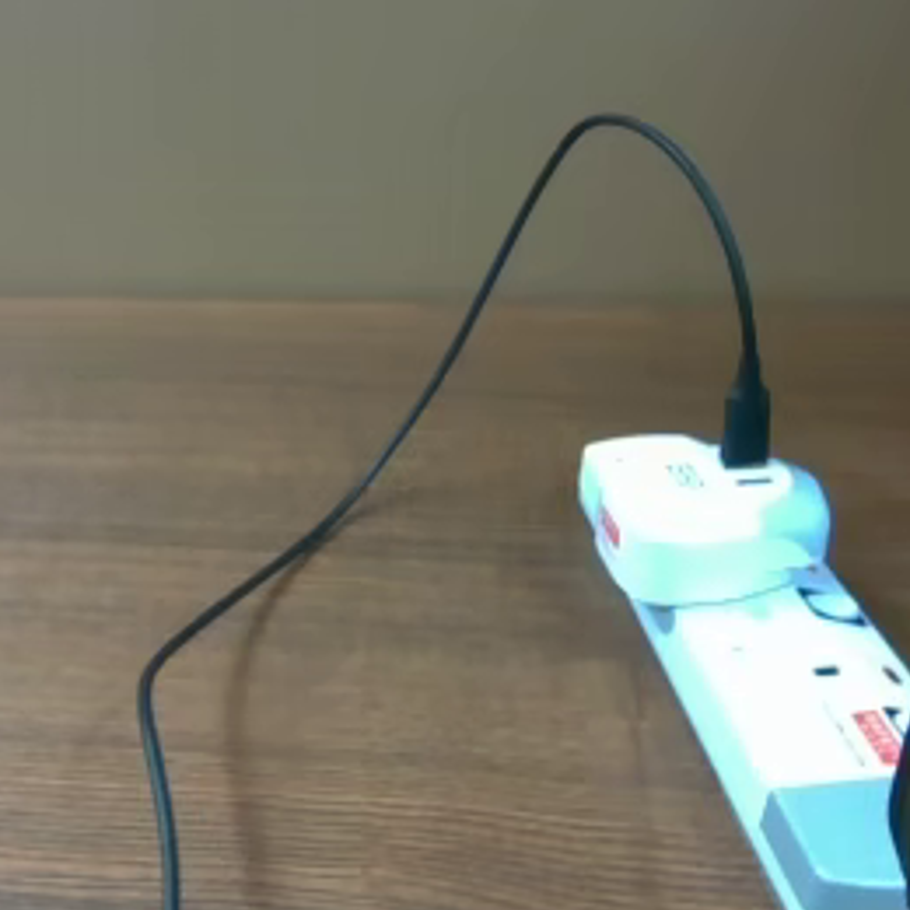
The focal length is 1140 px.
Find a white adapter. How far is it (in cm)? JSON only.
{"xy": [792, 680], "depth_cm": 33.1}
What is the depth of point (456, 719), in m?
0.35
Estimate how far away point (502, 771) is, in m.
0.33
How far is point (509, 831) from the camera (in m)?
0.31
